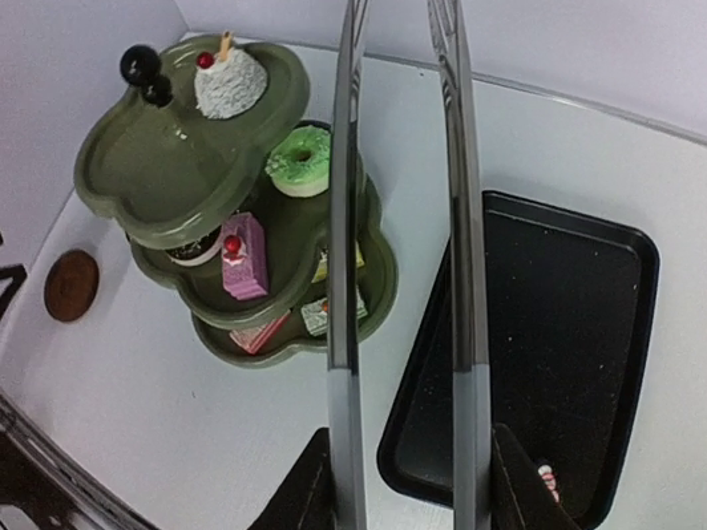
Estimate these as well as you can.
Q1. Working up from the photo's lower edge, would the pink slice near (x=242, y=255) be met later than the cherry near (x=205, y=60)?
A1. no

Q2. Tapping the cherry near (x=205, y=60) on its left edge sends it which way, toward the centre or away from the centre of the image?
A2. toward the centre

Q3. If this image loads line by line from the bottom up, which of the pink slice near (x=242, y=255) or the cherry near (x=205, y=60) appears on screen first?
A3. the pink slice

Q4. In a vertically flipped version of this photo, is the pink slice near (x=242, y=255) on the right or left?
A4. left

